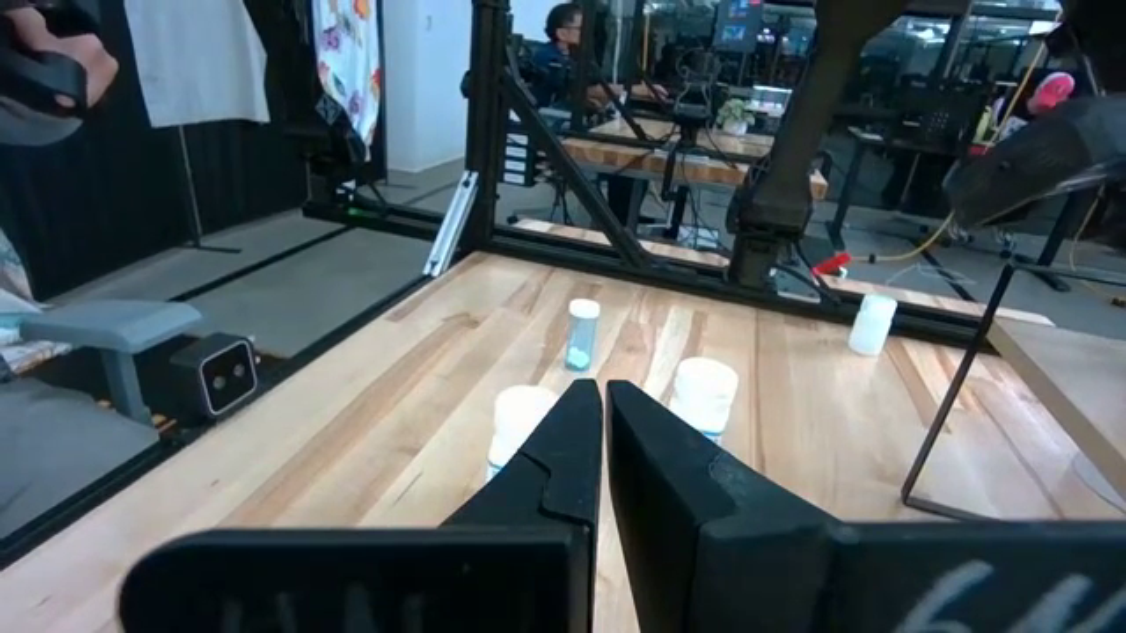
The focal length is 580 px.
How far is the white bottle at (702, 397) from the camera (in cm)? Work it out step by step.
True span ≈ 3.8 cm
Edges: (674, 388), (731, 406)
Apparent span = sqrt((731 - 674)^2 + (406 - 388)^2) = 60 px
Distance from the camera = focal length * true span / apparent span = 580 * 3.8 / 60 = 36.7 cm
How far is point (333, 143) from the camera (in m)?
0.777
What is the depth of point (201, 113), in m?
2.982
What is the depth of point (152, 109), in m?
2.754
